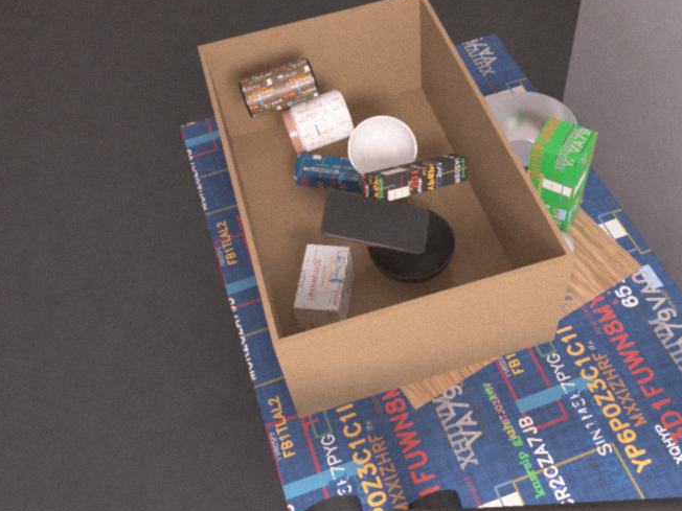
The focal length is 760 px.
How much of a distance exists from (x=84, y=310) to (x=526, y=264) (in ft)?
4.205

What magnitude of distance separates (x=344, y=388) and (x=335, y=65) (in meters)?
0.615

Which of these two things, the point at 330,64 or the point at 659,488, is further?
the point at 330,64

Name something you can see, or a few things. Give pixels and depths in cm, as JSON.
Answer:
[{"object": "phone", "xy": [374, 222], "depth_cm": 114.6}, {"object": "bowl", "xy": [381, 144], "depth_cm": 131.6}, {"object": "box", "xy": [562, 167], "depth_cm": 112.3}, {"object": "can", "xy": [279, 88], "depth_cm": 122.8}]

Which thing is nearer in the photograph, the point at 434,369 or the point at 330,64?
the point at 434,369

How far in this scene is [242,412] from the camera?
179.9cm

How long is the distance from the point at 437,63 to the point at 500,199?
29.3cm

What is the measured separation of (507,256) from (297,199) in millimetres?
383

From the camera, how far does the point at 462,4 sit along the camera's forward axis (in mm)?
2574

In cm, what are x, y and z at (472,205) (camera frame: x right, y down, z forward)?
(22.7, -8.7, 131.0)

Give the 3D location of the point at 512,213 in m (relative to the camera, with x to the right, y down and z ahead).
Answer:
(0.260, -0.064, 1.152)

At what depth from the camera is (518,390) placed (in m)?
1.112

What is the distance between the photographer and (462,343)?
1.077 meters

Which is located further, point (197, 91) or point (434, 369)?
point (197, 91)

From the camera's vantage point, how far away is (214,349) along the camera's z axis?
1901mm

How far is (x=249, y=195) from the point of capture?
137.1 cm

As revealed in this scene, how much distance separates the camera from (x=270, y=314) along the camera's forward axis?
0.970m

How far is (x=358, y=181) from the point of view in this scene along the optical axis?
1.308 metres
